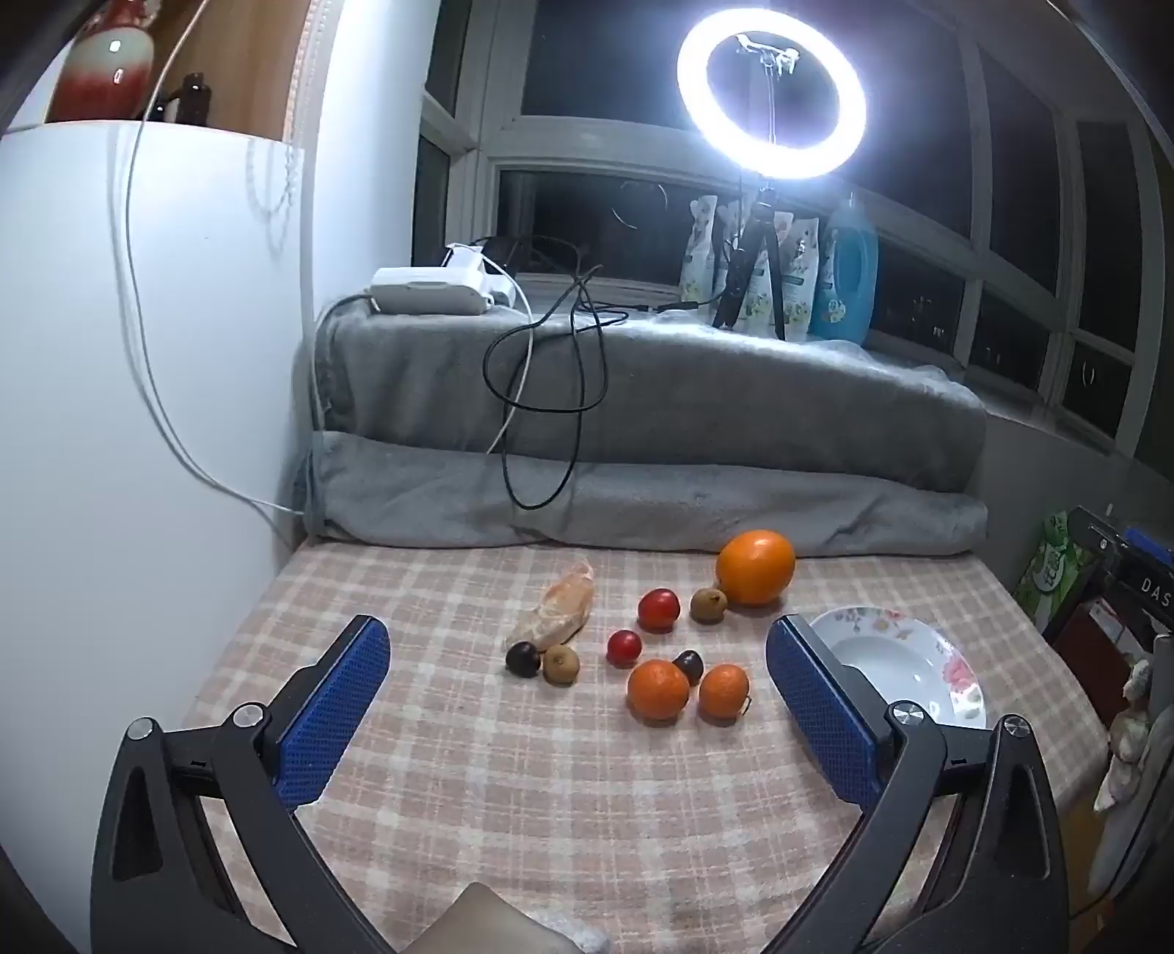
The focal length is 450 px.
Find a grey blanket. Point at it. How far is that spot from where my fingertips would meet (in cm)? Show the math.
Where the fingertips would meet: pixel (577, 606), depth ≈ 13.1 cm
Grey blanket: pixel (715, 435), depth ≈ 43.8 cm
Forward = object depth − fingertip depth = 43.8 − 13.1 = 30.7 cm
Right of the fingertips ≈ 13.8 cm
Down from the fingertips ≈ -8.8 cm
Straight-line distance = √(forward² + right² + down²) = √(30.7² + 13.8² + (-8.8)²) = 34.8 cm
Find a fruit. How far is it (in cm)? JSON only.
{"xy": [756, 564], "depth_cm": 34.6}
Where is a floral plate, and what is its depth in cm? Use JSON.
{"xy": [902, 657], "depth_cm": 28.9}
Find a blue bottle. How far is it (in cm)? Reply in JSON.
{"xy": [845, 289], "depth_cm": 64.7}
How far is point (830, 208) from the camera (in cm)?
89.8
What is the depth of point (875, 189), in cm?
88.8
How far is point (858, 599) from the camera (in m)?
0.378
